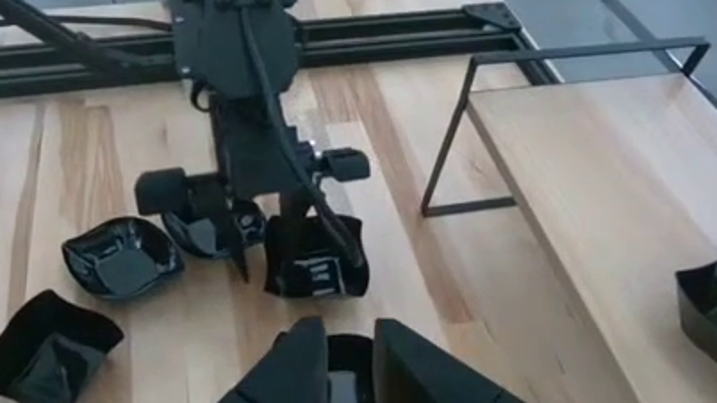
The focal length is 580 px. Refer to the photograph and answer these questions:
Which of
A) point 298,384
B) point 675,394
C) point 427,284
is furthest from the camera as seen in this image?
point 427,284

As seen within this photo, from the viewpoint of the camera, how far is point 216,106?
1.302 ft

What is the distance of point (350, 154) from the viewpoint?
46.0cm

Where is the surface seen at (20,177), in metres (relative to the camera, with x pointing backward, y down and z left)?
(-0.552, -0.025, 0.340)

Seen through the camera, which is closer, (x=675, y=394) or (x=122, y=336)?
(x=675, y=394)

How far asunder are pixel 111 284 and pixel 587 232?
0.368m

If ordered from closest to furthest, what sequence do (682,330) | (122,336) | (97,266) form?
1. (682,330)
2. (122,336)
3. (97,266)

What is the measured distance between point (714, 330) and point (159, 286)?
401mm

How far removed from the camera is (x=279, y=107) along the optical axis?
0.374 metres

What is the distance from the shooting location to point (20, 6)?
1.835 ft

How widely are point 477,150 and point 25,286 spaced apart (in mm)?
478

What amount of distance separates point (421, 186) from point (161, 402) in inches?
13.17

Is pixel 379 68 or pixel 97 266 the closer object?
pixel 97 266

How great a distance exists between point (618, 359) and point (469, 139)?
0.373 meters

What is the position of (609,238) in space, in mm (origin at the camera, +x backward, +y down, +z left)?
(-401, 25, -163)

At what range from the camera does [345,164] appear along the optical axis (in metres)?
0.454

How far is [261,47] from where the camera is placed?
36.4 cm

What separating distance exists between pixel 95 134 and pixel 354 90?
30.2cm

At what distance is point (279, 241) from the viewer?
49.8 cm

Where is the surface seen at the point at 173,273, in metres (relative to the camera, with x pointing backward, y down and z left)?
(-0.487, 0.062, 0.160)

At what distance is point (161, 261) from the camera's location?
19.21 inches

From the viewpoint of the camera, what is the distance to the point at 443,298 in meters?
0.527

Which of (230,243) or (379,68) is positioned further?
(379,68)
